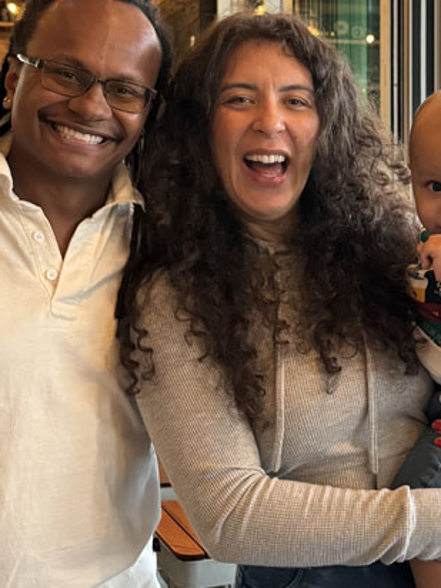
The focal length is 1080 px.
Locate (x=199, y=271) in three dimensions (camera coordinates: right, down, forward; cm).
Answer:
(-2, -3, 122)

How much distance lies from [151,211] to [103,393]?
22 cm

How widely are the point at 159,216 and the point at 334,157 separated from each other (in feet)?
0.76

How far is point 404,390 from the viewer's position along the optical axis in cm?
126

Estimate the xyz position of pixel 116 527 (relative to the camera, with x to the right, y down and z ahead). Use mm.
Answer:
(-119, 269, 1300)

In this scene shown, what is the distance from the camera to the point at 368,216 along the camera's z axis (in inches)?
52.9

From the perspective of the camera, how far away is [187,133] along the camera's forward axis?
1.32 m

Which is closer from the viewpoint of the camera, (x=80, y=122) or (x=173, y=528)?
(x=80, y=122)

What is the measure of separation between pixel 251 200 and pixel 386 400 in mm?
277

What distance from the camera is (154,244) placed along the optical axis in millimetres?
1259

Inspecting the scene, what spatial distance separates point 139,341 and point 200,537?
219mm

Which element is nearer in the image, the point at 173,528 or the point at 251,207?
the point at 251,207

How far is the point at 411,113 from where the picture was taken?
405cm

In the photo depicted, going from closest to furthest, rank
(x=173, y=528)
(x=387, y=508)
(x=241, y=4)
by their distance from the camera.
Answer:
(x=387, y=508)
(x=241, y=4)
(x=173, y=528)

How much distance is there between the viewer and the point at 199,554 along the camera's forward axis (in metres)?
2.12

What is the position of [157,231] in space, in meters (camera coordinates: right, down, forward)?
(-0.07, -0.07, 1.26)

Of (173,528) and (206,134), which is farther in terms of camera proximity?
(173,528)

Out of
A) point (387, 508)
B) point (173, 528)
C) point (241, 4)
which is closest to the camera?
point (387, 508)

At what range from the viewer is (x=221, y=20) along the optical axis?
4.30 ft

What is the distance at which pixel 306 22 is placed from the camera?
4.45 feet

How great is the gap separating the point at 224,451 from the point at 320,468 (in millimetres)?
130

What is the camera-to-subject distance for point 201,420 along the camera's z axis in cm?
116

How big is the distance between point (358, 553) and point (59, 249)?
481 mm
